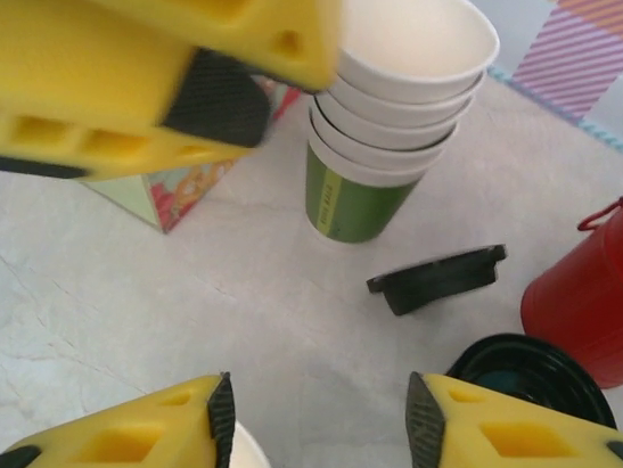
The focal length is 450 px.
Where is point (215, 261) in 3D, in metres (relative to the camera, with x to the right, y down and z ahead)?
(-0.069, 0.020, 0.325)

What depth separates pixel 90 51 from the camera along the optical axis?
6.8cm

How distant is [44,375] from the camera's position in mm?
271

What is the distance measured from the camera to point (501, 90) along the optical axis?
469 millimetres

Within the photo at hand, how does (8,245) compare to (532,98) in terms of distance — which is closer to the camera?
(8,245)

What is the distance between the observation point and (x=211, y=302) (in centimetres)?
30.9

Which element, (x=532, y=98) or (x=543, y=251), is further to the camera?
(x=532, y=98)

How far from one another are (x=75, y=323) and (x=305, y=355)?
151 millimetres

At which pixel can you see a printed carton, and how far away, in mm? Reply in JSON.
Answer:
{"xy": [172, 188], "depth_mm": 306}

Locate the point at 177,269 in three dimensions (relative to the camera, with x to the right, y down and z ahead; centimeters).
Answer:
(-9.5, 2.5, 31.8)

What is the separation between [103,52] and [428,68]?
20.1cm

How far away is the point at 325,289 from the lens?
1.064ft

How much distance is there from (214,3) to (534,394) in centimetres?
27.6

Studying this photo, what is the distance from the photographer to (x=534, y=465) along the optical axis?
0.058m

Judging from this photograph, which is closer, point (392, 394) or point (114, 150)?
point (114, 150)

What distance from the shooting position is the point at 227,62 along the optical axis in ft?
0.298

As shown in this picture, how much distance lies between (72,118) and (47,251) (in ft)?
0.939

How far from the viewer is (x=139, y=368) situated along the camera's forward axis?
0.280 m
